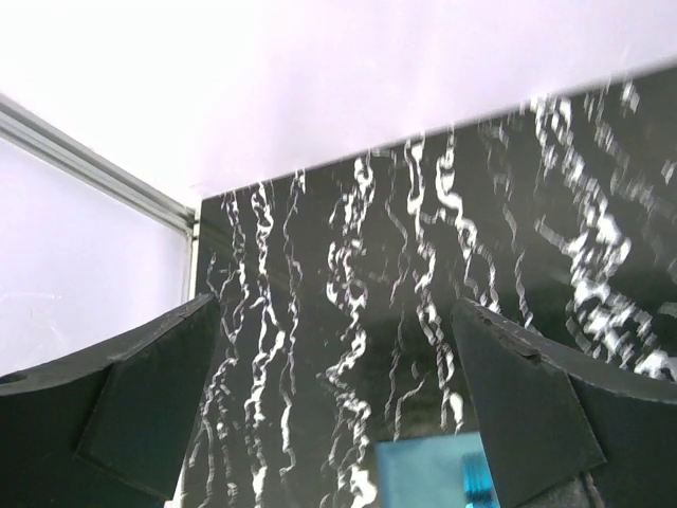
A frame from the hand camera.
* **the spot at pixel (254, 180) distance to camera:** 62 cm
* **the spot at pixel (523, 307)-to-spot at pixel (195, 469) depth gap:** 8 cm
* **the spot at pixel (571, 59) camera depth:** 44 cm
* **depth reading for the spot at pixel (603, 266):** 41 cm
* **the spot at pixel (425, 148) z-depth:** 54 cm
* **the spot at pixel (425, 148) → the spot at pixel (254, 180) length:** 26 cm
